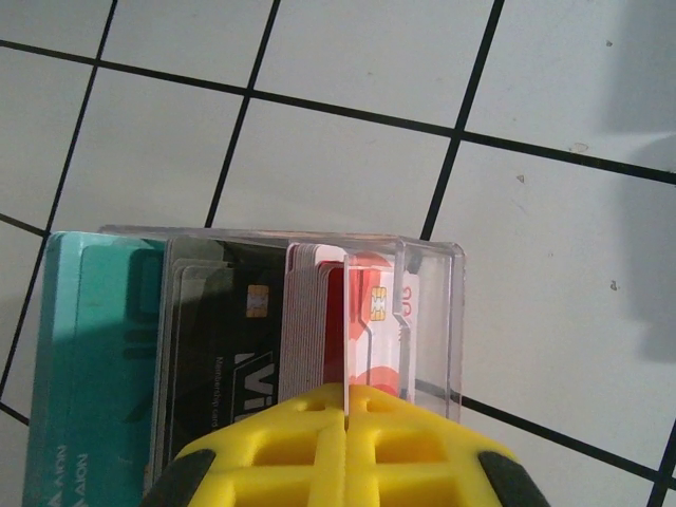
Question: Let me know the depth of the red-and-white chip card at column 374, row 306. Report lengths in centimeters.
Answer: Maybe 13.4 cm.

Question: Point column 335, row 223 and the dark card at column 227, row 339: which is further from the camera?
Answer: Point column 335, row 223 is farther.

Question: Depth estimate for point column 71, row 454, please. Report lengths in centimeters.
Answer: I'd estimate 12.3 cm.

Question: Measure how far the dark card at column 227, row 339 and point column 335, row 223 are from each other. Report lengths in centimeters.
Answer: My estimate is 7.1 cm.

Question: Report the depth value at point column 651, row 357. Report lengths in centimeters.
Answer: About 14.2 cm.

Question: depth from camera for point column 545, row 337
Report lengths in centimeters.
Answer: It's 15.3 cm away.

